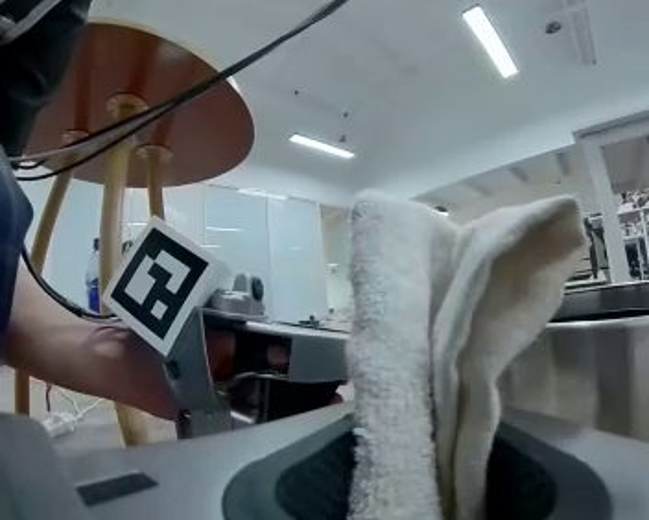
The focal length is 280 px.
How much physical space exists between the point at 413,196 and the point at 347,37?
309.8cm

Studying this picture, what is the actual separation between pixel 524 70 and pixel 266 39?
388.7 cm

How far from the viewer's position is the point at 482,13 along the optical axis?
1.83 meters

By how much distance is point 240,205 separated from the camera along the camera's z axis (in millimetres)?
5103

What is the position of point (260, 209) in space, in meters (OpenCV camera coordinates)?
(-1.186, -0.921, 5.299)

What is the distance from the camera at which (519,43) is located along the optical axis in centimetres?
267.4

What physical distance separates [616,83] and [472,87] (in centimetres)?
234.5

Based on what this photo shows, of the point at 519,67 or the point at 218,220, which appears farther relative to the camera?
the point at 218,220

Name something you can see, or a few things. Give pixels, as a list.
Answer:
- white terry cloth (412, 345)

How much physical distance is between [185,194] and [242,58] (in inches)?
88.85

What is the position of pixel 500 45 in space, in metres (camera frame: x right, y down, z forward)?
(1.682, -2.363, 2.128)

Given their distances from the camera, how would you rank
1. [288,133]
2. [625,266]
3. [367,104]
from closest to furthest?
[625,266] < [367,104] < [288,133]

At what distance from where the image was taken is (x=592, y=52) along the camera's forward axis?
2177 mm

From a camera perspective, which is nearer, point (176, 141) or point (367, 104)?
point (176, 141)

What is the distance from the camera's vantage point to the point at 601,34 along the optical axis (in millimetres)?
1888

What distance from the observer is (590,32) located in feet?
6.24

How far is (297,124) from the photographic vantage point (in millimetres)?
5196

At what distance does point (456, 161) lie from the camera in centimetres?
446.2
